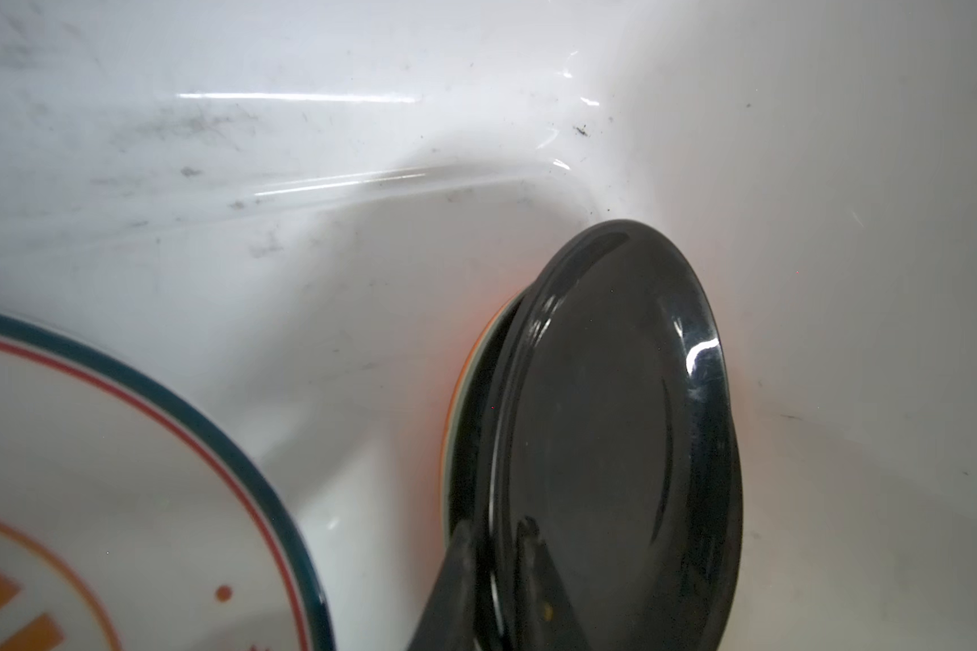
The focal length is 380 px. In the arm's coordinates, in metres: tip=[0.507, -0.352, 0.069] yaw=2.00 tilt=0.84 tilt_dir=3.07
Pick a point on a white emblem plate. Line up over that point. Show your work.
White emblem plate: pixel (101, 486)
Where the gripper would land: (492, 539)
Offset right in the image ~ -0.080 m
Offset up in the image ~ 0.015 m
Image right, in the arm's axes = (cos(yaw), sin(yaw)) = (cos(2.00), sin(2.00)) = (-0.416, 0.909)
Image up, in the arm's axes = (-sin(yaw), cos(yaw)) = (-0.909, -0.416)
Move = offset right * image right + offset up * image up = -0.080 * (-0.416, 0.909) + 0.015 * (-0.909, -0.416) = (0.020, -0.079) m
New position = tip + move = (0.507, -0.352) + (0.020, -0.079) = (0.527, -0.431) m
Distance to move = sqrt(0.020**2 + (-0.079)**2) = 0.081 m
Already lined up (within 0.02 m)? 0.081 >= 0.02, so no
